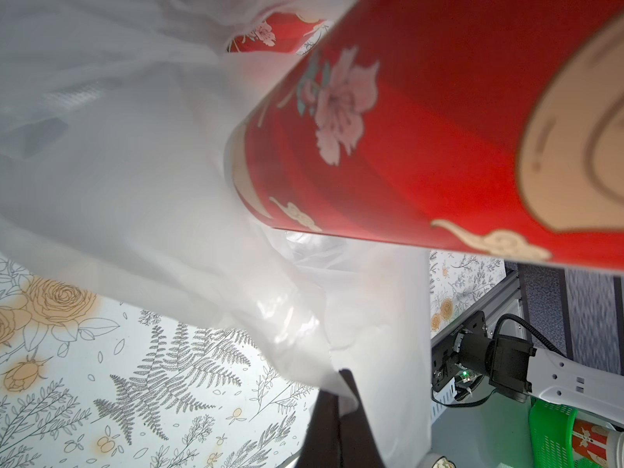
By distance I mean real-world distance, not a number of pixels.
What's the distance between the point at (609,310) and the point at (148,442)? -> The real-world distance between the point at (609,310) and the point at (148,442) is approximately 84.2 centimetres.
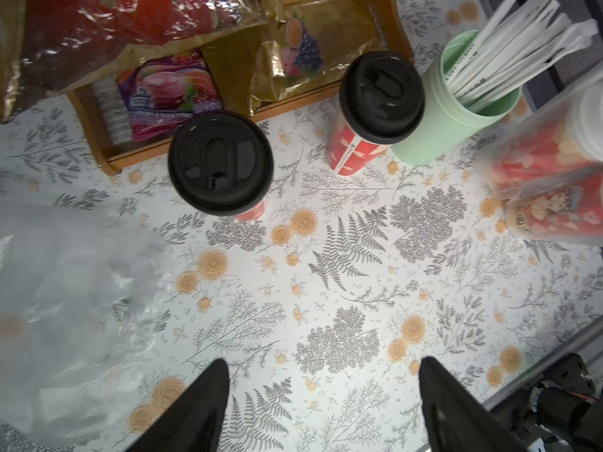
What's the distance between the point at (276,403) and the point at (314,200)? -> The real-world distance between the point at (276,403) and the point at (314,200) is approximately 28.5 centimetres.
